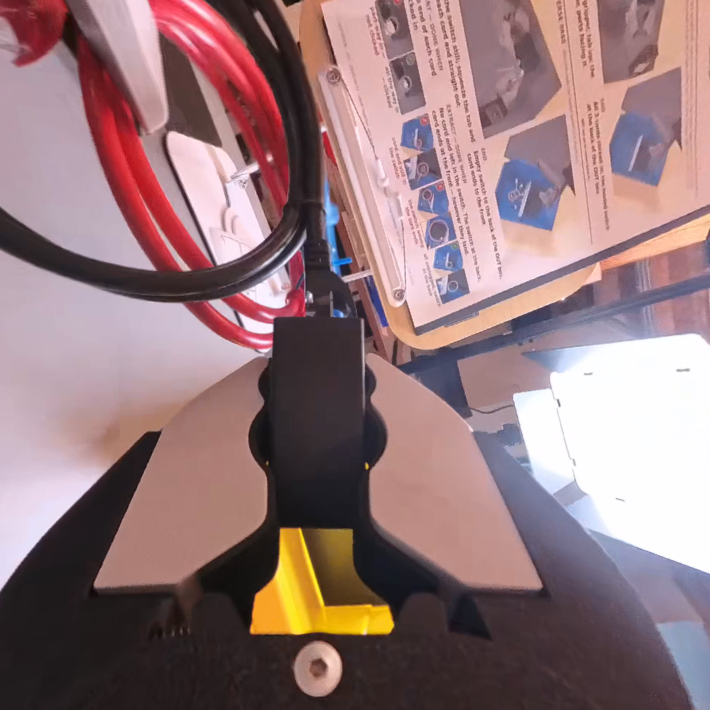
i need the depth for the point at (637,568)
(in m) 3.651 m
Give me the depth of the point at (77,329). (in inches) 8.3 in
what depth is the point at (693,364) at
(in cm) 48.9 cm
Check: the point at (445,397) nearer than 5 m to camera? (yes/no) Yes
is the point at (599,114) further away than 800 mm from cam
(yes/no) No
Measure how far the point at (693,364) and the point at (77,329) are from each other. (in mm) 596 mm
